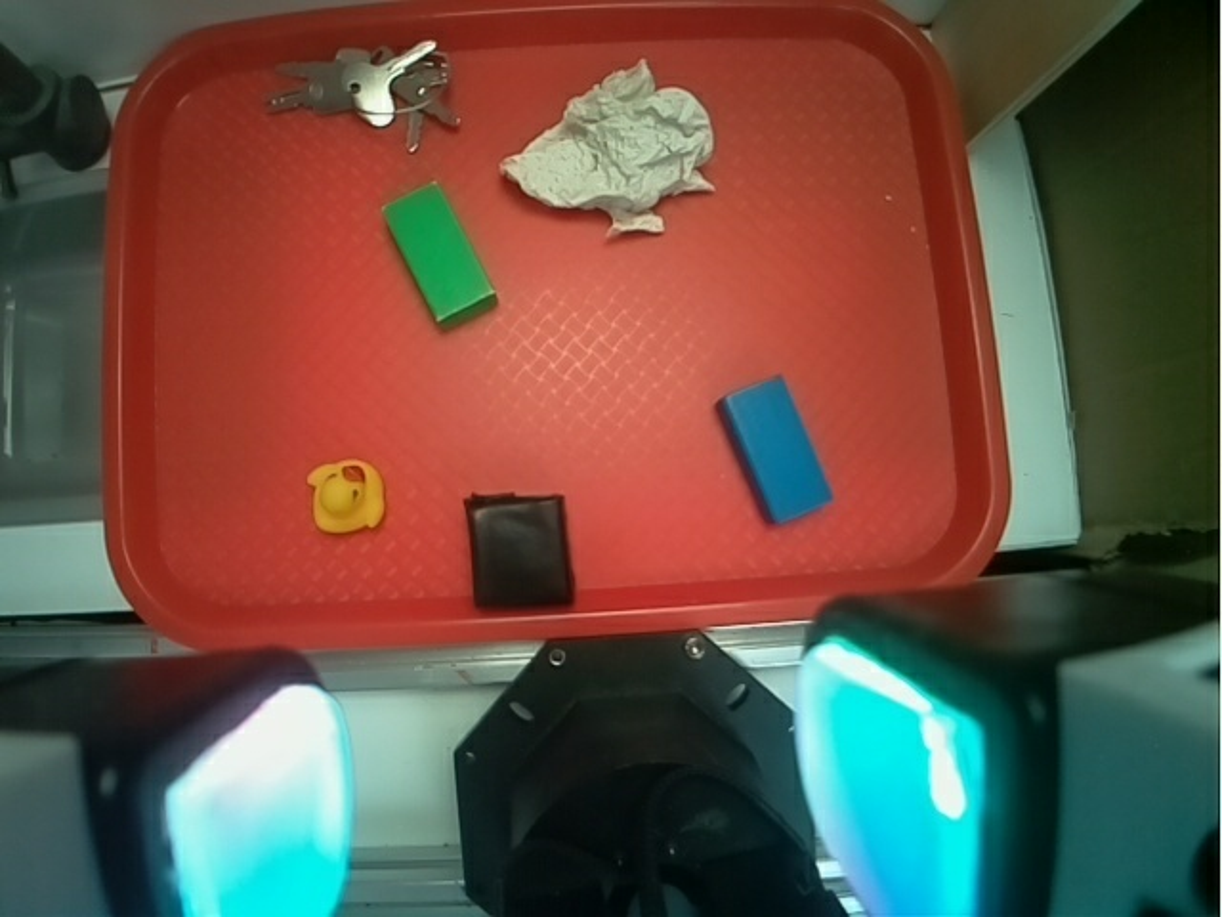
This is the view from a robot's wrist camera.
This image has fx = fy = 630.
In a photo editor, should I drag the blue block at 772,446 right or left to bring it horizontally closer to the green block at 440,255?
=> Left.
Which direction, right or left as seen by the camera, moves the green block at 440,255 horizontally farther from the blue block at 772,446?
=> Left.
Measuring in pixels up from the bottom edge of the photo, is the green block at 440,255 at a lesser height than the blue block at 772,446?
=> No.
